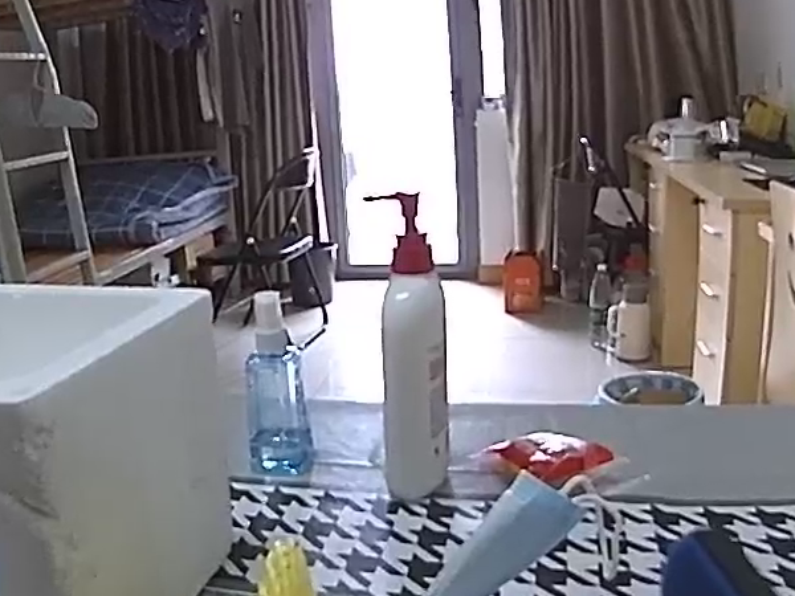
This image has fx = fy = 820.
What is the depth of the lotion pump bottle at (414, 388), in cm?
53.4
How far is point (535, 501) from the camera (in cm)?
36.1
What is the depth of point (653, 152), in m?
3.00
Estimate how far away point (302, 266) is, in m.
3.66
